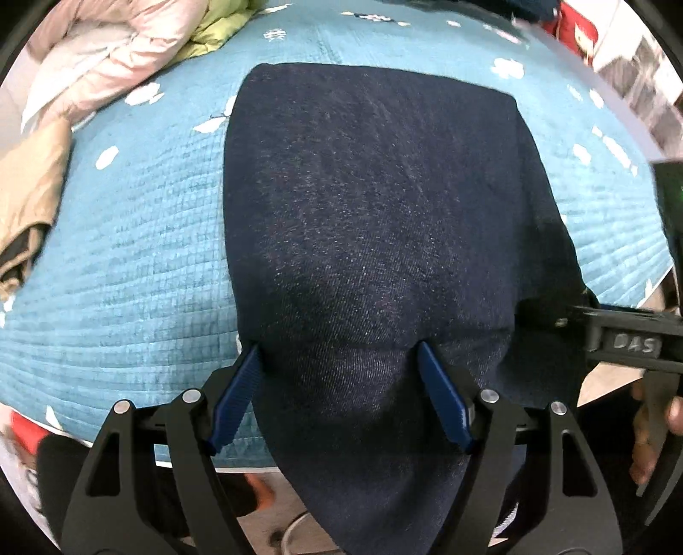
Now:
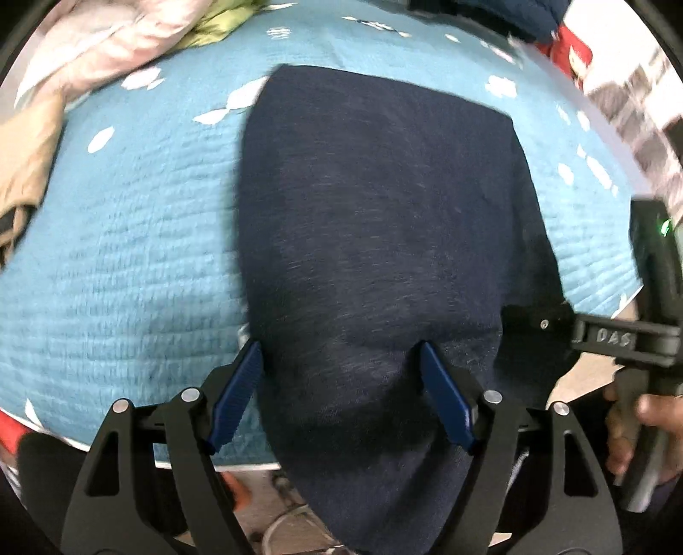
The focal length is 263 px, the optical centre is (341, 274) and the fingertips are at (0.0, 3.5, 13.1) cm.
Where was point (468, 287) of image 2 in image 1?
[468, 284]
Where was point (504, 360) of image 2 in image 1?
[511, 360]
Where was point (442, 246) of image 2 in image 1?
[440, 241]
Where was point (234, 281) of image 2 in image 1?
[232, 288]
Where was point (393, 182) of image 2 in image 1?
[382, 176]
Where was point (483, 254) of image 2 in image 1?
[488, 247]
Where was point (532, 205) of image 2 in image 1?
[544, 190]
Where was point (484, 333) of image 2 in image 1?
[487, 333]
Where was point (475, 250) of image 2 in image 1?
[479, 243]
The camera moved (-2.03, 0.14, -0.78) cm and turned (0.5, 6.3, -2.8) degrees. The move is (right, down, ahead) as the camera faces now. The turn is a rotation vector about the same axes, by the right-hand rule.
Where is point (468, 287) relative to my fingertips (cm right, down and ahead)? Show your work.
Match in image 1: (468, 284)
Lens distortion: small
Without the rotation = (468, 284) rotated by (-0.5, -6.3, 2.8) degrees = (433, 291)
Disparity in x = 433 - 468 = -35 px
Pixels from centre = 433 - 341 = 92 px
Depth = (focal length · move right - pixels from centre · move ahead) / disparity = (263 · (-2.03) - 92 · (-0.78)) / (-35) = (-533.89 - (-71.76)) / (-35) = -462.13 / (-35) = 13.2 cm
Right of the camera ≈ 6.9 cm
Down from the camera ≈ 0.7 cm
From the fingertips = (right, down, depth) - fingertips = (6.9, 0.7, 13.2) - (0.0, 3.5, 13.1) = (6.9, -2.8, 0.1) cm
Would closing now pinch that exact spot? no
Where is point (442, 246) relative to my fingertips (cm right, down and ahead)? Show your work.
Match in image 1: (440, 241)
Lens distortion: small
Without the rotation = (440, 241) rotated by (-0.5, -6.3, 2.8) degrees = (409, 248)
Disparity in x = 409 - 442 = -33 px
Pixels from centre = 409 - 341 = 68 px
Depth = (focal length · move right - pixels from centre · move ahead) / disparity = (263 · (-2.03) - 68 · (-0.78)) / (-33) = (-533.89 - (-53.04)) / (-33) = -480.85 / (-33) = 14.6 cm
Right of the camera ≈ 5.9 cm
Down from the camera ≈ -1.7 cm
From the fingertips = (right, down, depth) - fingertips = (5.9, -1.7, 14.6) - (0.0, 3.5, 13.1) = (5.9, -5.2, 1.5) cm
Would closing now pinch that exact spot? no
